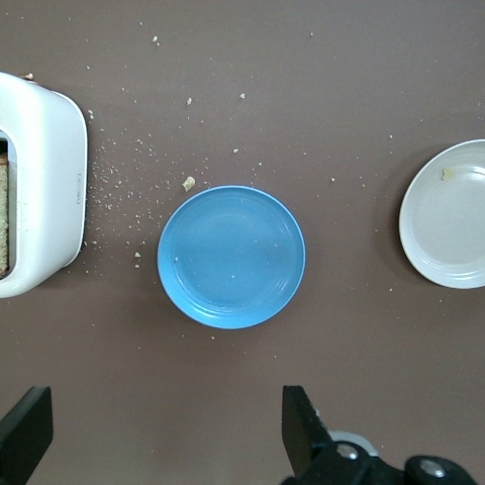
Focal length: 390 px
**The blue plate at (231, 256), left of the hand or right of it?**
Right

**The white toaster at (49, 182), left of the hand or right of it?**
Left

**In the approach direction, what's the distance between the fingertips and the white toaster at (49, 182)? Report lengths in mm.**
235 mm

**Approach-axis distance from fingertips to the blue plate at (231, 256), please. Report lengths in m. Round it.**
0.38 m

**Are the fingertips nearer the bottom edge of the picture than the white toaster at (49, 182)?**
Yes

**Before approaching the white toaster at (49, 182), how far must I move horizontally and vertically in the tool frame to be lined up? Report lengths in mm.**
134 mm left and 106 mm up

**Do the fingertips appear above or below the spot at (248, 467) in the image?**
Above

